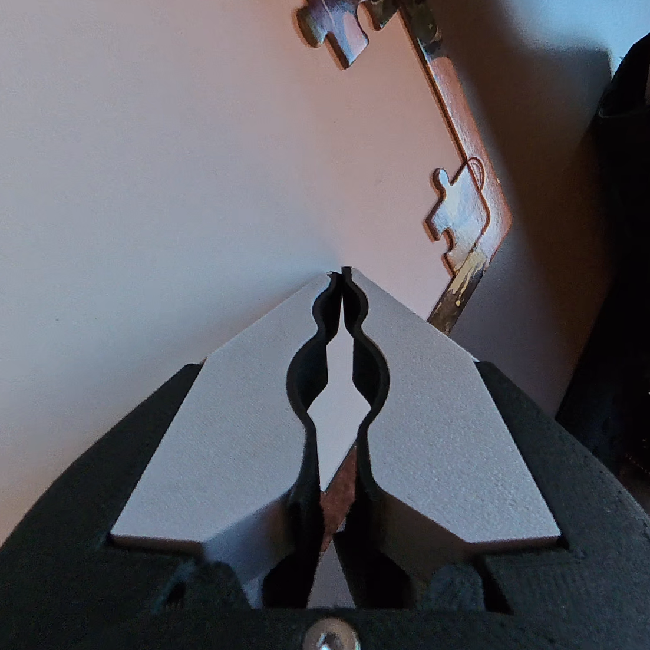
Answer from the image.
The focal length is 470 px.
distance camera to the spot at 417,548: 2.7 inches
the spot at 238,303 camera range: 5.3 inches
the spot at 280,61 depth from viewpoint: 5.1 inches
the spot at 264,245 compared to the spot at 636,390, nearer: the spot at 264,245
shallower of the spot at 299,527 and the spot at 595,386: the spot at 299,527
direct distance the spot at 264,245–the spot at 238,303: 0.7 inches
